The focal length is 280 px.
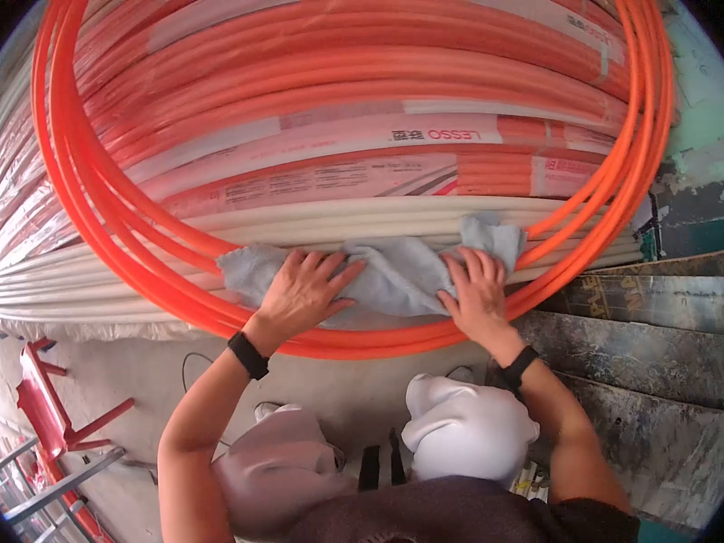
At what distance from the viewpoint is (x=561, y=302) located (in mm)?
508

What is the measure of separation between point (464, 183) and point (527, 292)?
0.796ft

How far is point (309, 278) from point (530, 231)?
0.370m

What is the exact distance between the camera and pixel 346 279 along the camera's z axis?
1.270 feet

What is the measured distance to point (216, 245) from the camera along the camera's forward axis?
0.350 metres

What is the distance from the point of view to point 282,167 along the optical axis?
39.5 cm

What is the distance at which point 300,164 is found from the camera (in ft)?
1.302

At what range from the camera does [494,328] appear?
0.369m

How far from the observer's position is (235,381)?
0.288 meters

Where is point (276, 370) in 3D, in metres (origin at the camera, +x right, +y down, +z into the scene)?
(-0.197, 0.225, 0.590)

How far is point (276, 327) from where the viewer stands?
337 mm

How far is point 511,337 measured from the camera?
1.170 ft

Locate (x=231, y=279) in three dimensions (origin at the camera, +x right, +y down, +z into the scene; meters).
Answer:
(-0.182, 0.010, 0.359)

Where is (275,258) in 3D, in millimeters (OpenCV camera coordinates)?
(-117, -19, 363)

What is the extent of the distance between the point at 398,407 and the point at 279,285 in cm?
41.9
